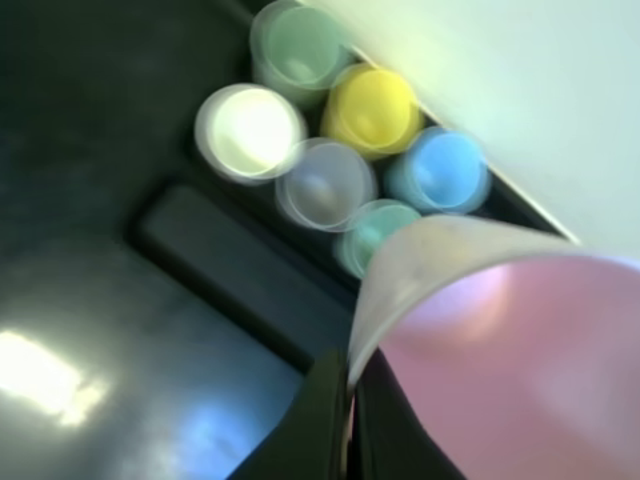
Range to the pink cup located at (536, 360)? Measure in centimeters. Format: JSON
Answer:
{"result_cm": 14}
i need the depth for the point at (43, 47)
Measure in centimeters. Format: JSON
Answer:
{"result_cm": 39}
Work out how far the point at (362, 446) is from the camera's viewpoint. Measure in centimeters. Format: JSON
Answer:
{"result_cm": 7}
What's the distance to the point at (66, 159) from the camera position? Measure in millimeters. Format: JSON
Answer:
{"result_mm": 387}
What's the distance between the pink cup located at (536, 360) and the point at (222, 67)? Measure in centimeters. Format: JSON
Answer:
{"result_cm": 40}
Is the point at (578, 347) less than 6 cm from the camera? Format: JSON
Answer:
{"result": false}
